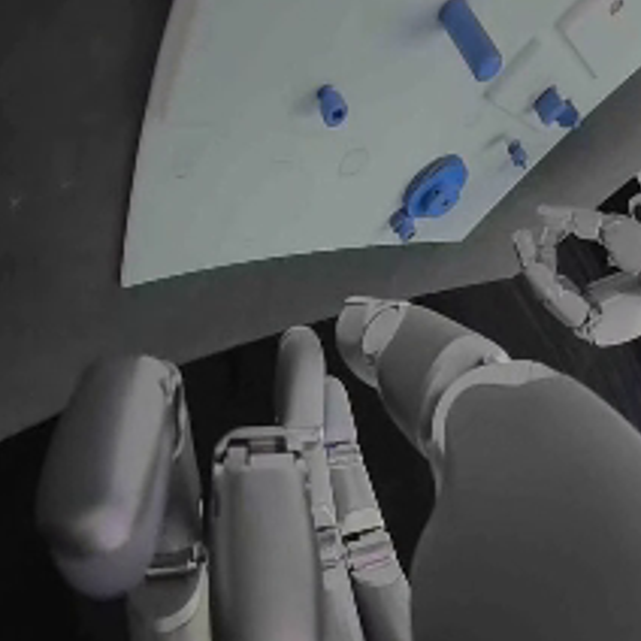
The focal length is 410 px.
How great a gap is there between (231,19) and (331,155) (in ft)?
0.390

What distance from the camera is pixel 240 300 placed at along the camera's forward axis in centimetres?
35.0

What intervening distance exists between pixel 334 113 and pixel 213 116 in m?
0.057

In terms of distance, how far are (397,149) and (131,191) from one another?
0.568ft

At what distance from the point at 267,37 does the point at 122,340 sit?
0.660 ft

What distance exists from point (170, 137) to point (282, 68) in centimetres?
5.7

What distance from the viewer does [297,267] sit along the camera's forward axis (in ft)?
1.183

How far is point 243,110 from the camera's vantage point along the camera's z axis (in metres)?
0.187

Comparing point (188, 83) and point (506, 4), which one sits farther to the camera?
point (506, 4)

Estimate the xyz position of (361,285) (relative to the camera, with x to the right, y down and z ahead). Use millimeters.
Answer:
(45, -31, 461)

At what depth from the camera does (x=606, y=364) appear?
71.94 inches

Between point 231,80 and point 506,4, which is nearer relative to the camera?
point 231,80

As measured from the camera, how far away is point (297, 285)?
15.15 inches

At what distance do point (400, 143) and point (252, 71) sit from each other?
137 millimetres

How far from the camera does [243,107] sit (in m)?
0.186

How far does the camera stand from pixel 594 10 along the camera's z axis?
0.216 meters

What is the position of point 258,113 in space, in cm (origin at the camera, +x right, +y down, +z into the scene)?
(-3.2, -7.9, 19.5)

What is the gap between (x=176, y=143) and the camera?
0.195 metres

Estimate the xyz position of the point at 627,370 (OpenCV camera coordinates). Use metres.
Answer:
(1.866, 0.168, 2.019)

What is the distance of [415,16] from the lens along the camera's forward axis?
0.186 meters
